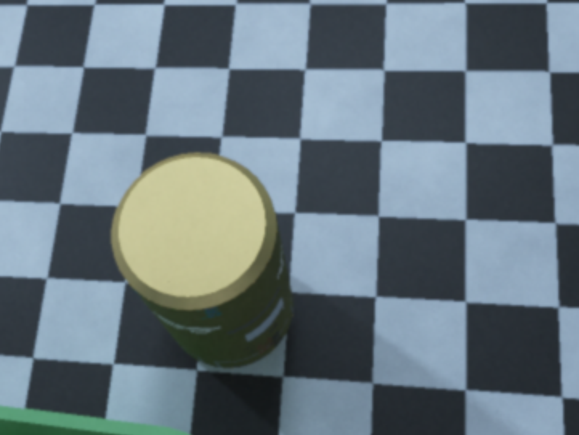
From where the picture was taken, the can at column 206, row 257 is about 12.5 inches away.
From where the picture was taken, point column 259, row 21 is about 19.7 inches away.
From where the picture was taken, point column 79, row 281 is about 17.6 inches away.
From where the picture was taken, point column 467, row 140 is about 18.2 inches away.
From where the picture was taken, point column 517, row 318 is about 16.8 inches away.
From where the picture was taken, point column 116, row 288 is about 17.5 inches away.
